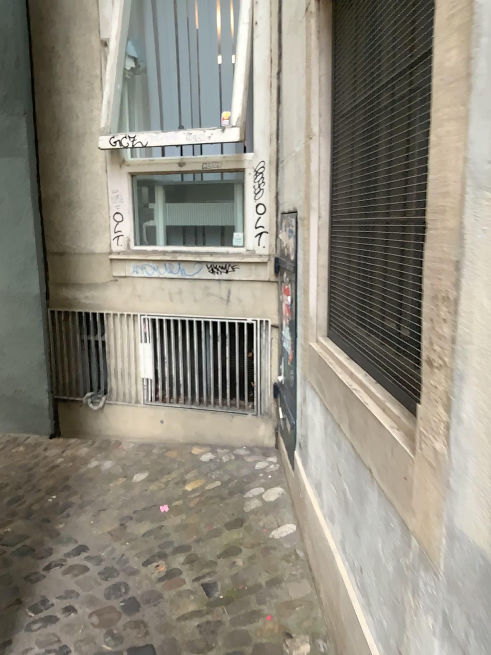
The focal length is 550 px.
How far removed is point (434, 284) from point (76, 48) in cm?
311

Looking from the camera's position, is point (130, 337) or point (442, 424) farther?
point (130, 337)

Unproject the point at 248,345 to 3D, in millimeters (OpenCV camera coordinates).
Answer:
(22, 150, 3285)

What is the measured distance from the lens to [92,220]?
11.3 ft

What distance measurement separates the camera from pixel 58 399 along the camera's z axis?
12.4 feet

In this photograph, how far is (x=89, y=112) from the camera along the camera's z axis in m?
3.32

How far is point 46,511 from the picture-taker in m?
2.81

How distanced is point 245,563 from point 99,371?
1798 mm

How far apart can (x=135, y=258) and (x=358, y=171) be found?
197 cm

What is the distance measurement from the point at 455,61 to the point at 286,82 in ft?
5.67

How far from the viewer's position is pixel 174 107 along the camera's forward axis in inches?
145

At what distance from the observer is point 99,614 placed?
2039 mm

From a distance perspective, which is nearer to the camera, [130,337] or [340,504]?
[340,504]

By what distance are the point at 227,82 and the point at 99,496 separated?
8.70ft

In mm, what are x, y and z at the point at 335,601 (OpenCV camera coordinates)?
(282, 873, 1706)

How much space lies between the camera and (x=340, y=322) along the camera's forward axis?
1979mm

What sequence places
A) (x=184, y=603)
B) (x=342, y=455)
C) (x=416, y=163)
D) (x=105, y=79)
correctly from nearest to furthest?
(x=416, y=163) < (x=342, y=455) < (x=184, y=603) < (x=105, y=79)

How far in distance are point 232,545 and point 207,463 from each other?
827 millimetres

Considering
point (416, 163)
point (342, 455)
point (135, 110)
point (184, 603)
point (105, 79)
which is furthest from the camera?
point (135, 110)

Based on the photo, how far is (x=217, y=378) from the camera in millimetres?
3393

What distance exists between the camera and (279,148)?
105 inches

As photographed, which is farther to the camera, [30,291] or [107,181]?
[30,291]

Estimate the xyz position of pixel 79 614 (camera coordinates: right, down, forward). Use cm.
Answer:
(-61, 109, 204)
